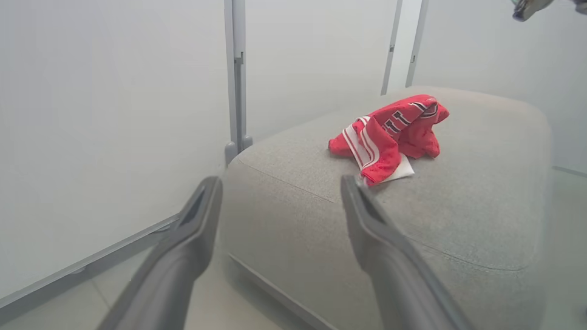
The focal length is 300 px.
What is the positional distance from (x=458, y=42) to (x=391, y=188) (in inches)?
45.44

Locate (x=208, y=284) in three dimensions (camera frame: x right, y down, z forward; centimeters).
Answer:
(-19.8, 27.8, 70.9)

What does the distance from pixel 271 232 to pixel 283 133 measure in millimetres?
238

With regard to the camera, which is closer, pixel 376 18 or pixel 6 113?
pixel 6 113

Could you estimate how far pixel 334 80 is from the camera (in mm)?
1263

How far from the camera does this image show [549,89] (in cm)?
112.3

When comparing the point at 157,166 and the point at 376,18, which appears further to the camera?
the point at 376,18

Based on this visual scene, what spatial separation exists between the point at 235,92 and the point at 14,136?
0.51 meters

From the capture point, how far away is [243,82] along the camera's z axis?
86.0 centimetres

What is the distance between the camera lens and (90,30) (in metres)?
0.52

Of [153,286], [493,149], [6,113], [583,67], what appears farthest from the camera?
[583,67]

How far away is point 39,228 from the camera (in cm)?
56.5

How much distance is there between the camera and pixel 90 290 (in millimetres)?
677

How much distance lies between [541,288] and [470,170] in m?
0.19

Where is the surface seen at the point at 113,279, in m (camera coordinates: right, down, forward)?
(-0.425, 0.272, 0.707)

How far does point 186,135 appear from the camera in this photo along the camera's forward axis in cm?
76.9

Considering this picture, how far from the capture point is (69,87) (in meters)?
0.52

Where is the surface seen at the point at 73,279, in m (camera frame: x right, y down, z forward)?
(-0.521, 0.274, 0.700)

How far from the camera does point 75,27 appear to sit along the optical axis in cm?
49.6

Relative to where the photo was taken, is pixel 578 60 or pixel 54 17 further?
pixel 578 60

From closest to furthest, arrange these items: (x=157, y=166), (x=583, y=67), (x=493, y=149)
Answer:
(x=493, y=149) < (x=157, y=166) < (x=583, y=67)

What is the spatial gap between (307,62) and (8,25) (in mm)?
833

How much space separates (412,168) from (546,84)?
3.458 feet
